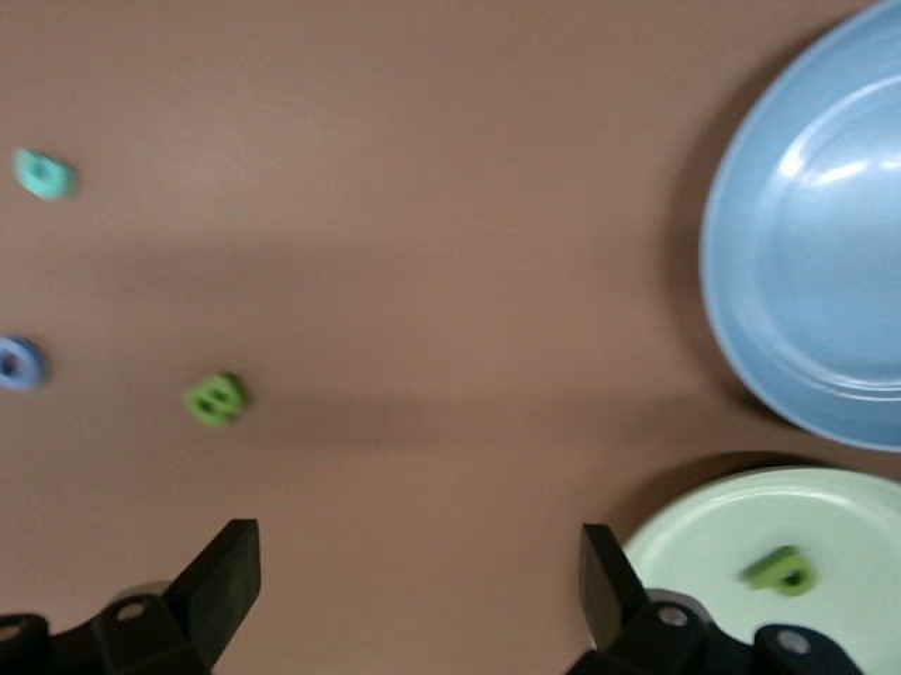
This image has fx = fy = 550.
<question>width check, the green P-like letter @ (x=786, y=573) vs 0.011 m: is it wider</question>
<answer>yep</answer>
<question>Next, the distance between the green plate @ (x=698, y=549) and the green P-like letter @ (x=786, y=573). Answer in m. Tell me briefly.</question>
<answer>The distance of the green plate @ (x=698, y=549) from the green P-like letter @ (x=786, y=573) is about 0.044 m.</answer>
